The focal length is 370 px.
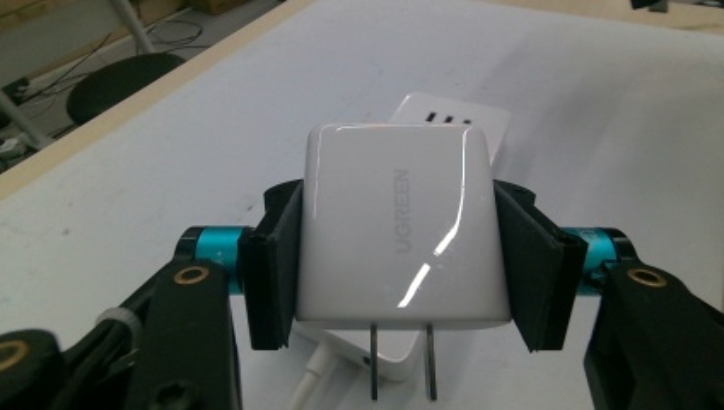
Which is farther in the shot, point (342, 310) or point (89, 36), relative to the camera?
point (89, 36)

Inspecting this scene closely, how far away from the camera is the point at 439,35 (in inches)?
17.53

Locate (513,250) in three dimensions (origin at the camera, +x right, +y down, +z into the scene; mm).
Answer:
(36, 11, 88)

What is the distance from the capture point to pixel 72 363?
0.060 metres

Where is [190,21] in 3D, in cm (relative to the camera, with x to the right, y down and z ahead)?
(-103.5, -110.7, 221.5)

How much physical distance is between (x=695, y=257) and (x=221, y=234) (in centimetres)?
27.8

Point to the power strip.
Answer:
[453,118]

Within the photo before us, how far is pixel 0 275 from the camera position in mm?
271

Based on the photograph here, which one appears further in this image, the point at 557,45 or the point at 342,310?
the point at 557,45

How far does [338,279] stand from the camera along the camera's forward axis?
90mm

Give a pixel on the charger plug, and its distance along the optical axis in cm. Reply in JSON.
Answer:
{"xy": [397, 231], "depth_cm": 9.3}

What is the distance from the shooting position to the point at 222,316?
0.061m

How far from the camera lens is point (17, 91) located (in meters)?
1.779

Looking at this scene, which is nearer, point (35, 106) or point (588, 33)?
point (588, 33)

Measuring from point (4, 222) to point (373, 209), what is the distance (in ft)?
1.213

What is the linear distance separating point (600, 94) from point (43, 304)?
1.568 feet

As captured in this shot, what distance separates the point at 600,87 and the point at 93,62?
235.9 cm

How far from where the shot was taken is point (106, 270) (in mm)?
265

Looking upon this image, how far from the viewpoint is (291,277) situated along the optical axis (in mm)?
88
